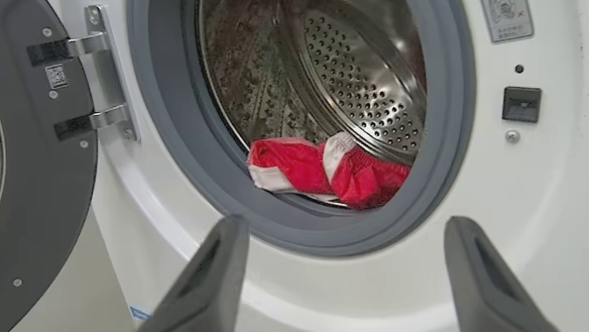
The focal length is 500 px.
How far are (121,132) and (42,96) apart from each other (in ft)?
0.316

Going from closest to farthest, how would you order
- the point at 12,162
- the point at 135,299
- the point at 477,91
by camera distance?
the point at 477,91 → the point at 12,162 → the point at 135,299

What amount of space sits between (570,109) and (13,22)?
0.444 metres

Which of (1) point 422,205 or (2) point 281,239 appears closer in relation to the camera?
(1) point 422,205

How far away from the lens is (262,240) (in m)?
0.496

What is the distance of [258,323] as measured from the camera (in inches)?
20.59

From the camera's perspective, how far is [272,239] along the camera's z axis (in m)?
0.485

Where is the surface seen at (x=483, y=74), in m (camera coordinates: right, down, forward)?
(0.120, -0.058, 0.306)

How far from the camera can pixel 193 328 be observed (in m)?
0.073

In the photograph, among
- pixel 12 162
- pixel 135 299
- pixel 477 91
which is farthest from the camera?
pixel 135 299

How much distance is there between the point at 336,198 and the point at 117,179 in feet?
0.821

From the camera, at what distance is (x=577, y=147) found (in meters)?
0.276

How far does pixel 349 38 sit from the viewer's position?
0.712 meters

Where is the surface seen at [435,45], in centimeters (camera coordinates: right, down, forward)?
(9.0, -7.7, 31.0)

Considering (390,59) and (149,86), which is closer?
(149,86)

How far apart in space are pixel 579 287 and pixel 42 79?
18.56 inches

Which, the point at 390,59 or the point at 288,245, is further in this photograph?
the point at 390,59

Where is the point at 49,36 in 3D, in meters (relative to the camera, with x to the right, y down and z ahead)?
(-0.225, -0.119, 0.461)

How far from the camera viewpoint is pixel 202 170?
1.666 feet

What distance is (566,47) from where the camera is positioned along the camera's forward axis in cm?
26.8

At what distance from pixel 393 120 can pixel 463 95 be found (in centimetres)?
42.4

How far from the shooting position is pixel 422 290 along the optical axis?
0.407m

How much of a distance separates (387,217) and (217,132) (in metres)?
0.237
